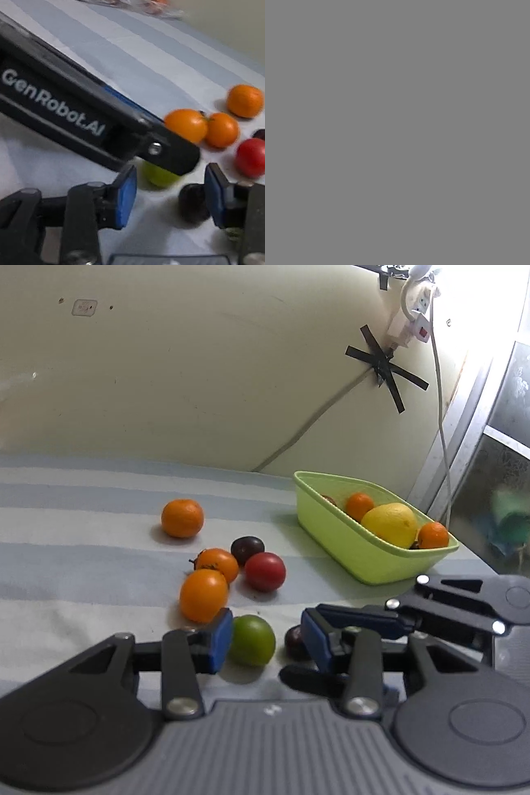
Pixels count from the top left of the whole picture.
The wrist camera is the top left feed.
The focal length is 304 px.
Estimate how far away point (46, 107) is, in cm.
8.2
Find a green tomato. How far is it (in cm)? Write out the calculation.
Pixel: (158, 177)
Edge pixels: (142, 170), (173, 184)
Size in pixels = √((173 - 142)² + (184 - 170)²) = 34 px
Physical size ≈ 2.3 cm
Distance from the camera = focal length × physical size / size in pixels = 304 × 2.3 / 34 = 20.6 cm
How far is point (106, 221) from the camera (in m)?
0.097
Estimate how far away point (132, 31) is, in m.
0.442
